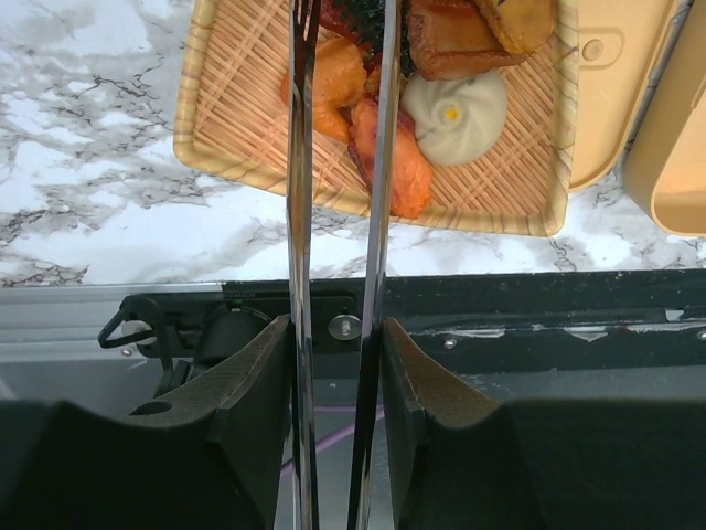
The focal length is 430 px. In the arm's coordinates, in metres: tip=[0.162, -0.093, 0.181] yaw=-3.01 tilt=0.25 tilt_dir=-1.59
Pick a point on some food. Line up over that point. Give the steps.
Food: at (459, 116)
Where the gripper would land: (336, 158)
Offset right in the picture ≈ 0.065 m
Offset up in the picture ≈ 0.034 m
Picture right, in the arm's axes = (cos(yaw), sin(yaw)) = (cos(-3.01), sin(-3.01)) = (-0.991, -0.131)
Picture up, in the arm's axes = (-sin(yaw), cos(yaw)) = (0.131, -0.991)
Move = offset right * picture right + offset up * picture up = 0.065 * (-0.991, -0.131) + 0.034 * (0.131, -0.991) = (-0.060, -0.042) m
New position = tip + move = (0.162, -0.093) + (-0.060, -0.042) = (0.102, -0.135) m
Length of the move = sqrt((-0.060)^2 + (-0.042)^2) = 0.073 m
Already lined up (within 0.02 m)? 0.073 >= 0.02, so no
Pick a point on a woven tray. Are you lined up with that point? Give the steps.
Woven tray: at (232, 113)
Where the gripper would land: (336, 158)
Offset right in the picture ≈ -0.060 m
Offset up in the picture ≈ 0.030 m
Picture right, in the arm's axes = (cos(yaw), sin(yaw)) = (cos(-3.01), sin(-3.01)) = (-0.991, -0.131)
Picture up, in the arm's axes = (-sin(yaw), cos(yaw)) = (0.131, -0.991)
Move = offset right * picture right + offset up * picture up = -0.060 * (-0.991, -0.131) + 0.030 * (0.131, -0.991) = (0.063, -0.022) m
New position = tip + move = (0.162, -0.093) + (0.063, -0.022) = (0.225, -0.115) m
Length of the move = sqrt(0.063^2 + (-0.022)^2) = 0.067 m
Lined up (within 0.02 m)? 0.067 >= 0.02, so no
